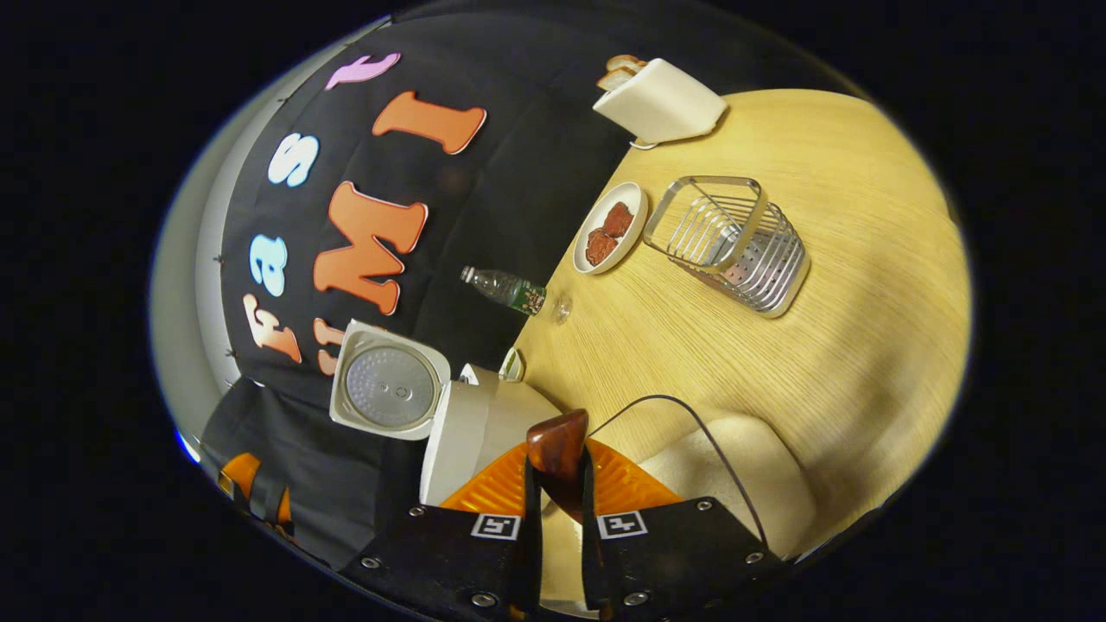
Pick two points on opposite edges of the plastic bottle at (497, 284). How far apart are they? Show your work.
Physical span ≈ 15.5 cm
Opposite edges: (462, 270), (542, 304)
Span in pixels = sqrt((542 - 462)^2 + (304 - 270)^2) = 87 px
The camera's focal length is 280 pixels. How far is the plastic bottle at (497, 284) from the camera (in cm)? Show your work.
Depth = focal length * physical span / span in pixels = 280 * 15.5 / 87 = 49.9 cm
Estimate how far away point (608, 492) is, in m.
0.08
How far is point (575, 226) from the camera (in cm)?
66.9
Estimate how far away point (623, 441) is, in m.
0.27
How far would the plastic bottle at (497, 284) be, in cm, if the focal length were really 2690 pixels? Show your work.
Depth = focal length * physical span / span in pixels = 2690 * 15.5 / 87 = 479.3 cm
